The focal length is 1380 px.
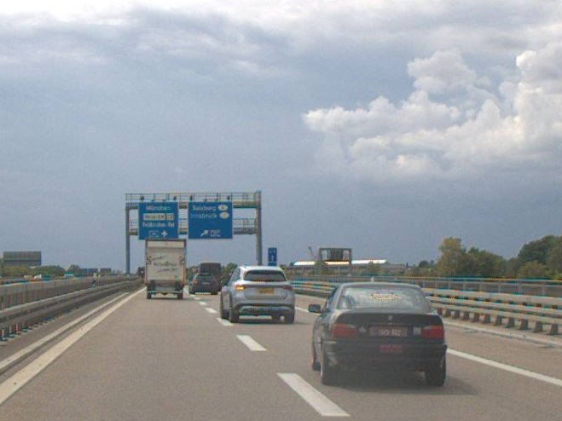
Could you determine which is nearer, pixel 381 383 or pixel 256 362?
pixel 381 383

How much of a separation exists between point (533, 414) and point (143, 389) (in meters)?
5.11

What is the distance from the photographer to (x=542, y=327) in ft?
110

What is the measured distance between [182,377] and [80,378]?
144 centimetres

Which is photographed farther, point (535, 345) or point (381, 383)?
point (535, 345)

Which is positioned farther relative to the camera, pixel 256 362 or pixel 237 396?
pixel 256 362

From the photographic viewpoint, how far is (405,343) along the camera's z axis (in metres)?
17.2

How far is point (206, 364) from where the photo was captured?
2200cm

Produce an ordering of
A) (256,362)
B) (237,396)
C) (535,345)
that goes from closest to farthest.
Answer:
(237,396) < (256,362) < (535,345)

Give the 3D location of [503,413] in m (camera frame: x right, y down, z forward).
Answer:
(2.37, 2.07, 14.81)

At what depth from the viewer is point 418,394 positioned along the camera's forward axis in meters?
17.1

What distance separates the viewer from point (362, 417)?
46.9 feet

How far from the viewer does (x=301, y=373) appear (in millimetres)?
20219

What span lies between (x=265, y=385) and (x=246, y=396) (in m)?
1.67

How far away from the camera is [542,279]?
121ft

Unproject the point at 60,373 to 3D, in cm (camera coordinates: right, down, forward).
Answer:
(-318, 224, 1961)

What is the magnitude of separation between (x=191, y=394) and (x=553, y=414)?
14.4 ft

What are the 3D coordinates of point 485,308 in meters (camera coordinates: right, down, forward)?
(5.54, 2.54, 37.69)

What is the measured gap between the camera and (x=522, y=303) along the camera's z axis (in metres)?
39.0

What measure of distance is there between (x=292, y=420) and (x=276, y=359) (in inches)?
364

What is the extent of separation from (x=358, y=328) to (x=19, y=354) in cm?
758

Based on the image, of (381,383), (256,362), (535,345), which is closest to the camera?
(381,383)

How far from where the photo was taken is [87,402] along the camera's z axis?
51.0ft
